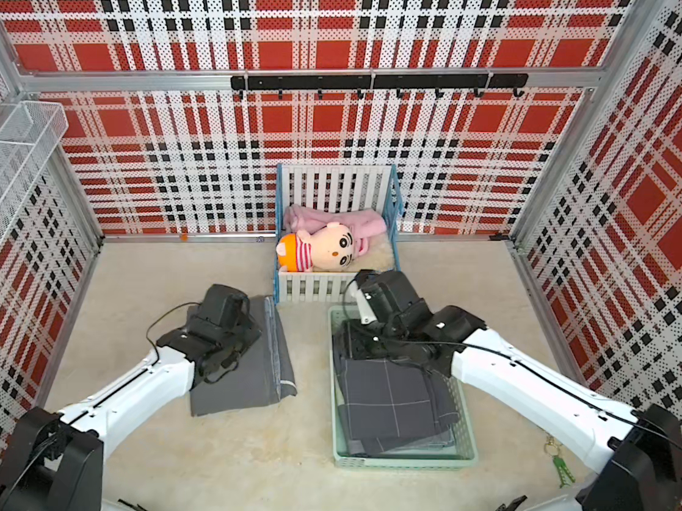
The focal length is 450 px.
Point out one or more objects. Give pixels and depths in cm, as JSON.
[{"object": "pink blanket", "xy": [297, 219], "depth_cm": 107.9}, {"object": "plush doll", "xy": [333, 246], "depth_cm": 102.6}, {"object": "black hook rail", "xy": [359, 83], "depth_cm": 89.3}]
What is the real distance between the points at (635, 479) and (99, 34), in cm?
104.4
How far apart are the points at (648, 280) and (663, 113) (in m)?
0.301
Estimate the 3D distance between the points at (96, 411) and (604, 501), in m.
0.522
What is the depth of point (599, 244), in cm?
96.4
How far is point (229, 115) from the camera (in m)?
1.003
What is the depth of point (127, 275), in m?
1.173
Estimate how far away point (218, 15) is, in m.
0.837
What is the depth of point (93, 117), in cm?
99.7
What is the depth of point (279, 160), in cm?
110.5
